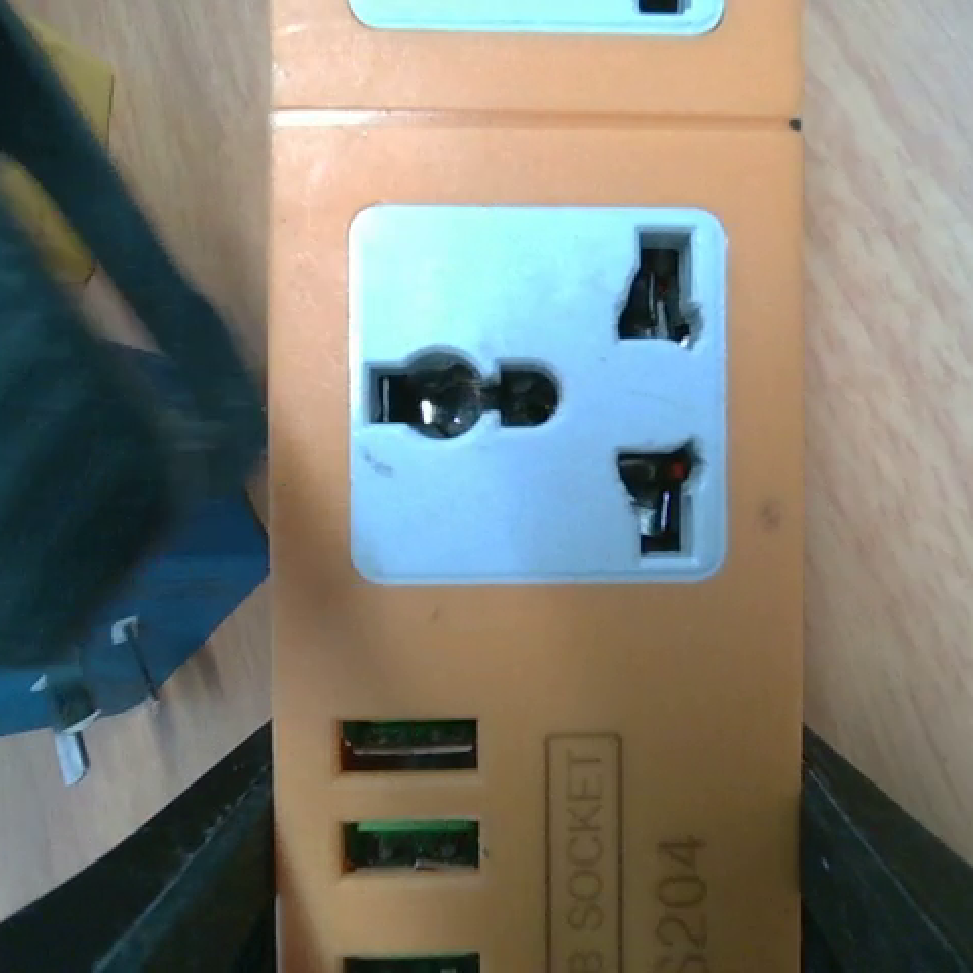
Q: From the jaws, how far left or right is the blue plug? Roughly is fine.
A: 8cm to the left.
Q: Camera frame question: should the TCP go up or down to point at the orange power strip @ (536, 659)?
A: Up.
Q: Is the blue plug beyond where the jaws end up after a 3.9cm advance along their pointing direction?
A: Yes.
